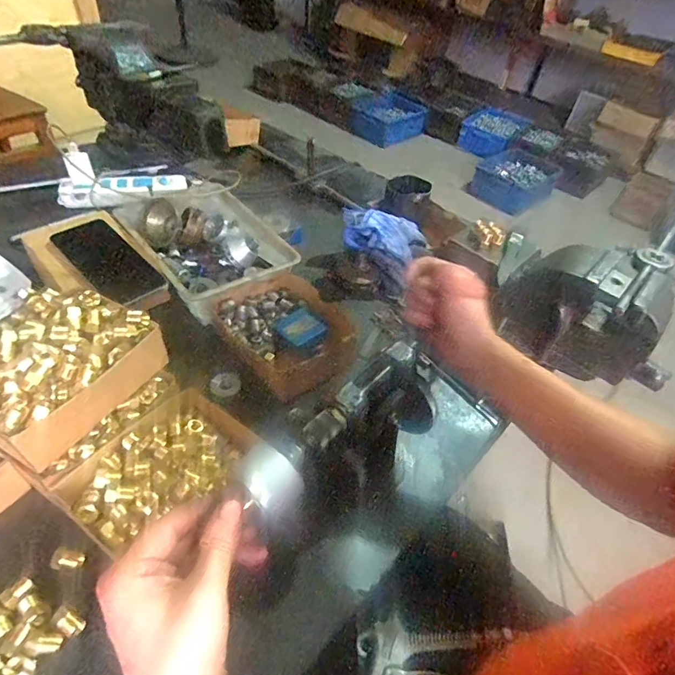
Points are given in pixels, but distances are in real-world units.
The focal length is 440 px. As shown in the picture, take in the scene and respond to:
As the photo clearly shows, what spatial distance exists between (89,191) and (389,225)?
0.522 m

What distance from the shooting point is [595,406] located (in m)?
0.389

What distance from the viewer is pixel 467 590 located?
1.532ft

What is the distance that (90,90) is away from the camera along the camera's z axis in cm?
95.1

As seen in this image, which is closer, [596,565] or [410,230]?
[410,230]

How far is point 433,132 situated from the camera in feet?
8.788

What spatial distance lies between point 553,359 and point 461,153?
2.233 m

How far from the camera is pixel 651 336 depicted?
537 millimetres

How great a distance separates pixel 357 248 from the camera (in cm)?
68.6

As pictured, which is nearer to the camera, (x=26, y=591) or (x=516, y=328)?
(x=26, y=591)

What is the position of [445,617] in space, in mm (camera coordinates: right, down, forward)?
(118, 304, 453)

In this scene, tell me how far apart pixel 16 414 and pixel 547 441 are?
461 mm

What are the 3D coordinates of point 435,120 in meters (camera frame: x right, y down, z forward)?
(0.562, -1.232, 2.577)

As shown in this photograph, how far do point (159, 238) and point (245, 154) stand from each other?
38.6cm

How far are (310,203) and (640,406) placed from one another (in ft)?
2.184

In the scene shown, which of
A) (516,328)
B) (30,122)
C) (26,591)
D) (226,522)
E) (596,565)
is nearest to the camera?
(226,522)

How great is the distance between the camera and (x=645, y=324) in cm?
53.4

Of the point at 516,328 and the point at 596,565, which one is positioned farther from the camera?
the point at 596,565

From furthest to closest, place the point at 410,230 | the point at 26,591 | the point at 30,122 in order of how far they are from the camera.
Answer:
1. the point at 30,122
2. the point at 410,230
3. the point at 26,591

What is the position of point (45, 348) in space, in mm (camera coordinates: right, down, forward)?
(-245, 11, 371)

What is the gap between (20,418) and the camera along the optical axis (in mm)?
346

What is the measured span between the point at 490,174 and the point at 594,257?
7.192ft

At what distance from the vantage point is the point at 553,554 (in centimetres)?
110.2
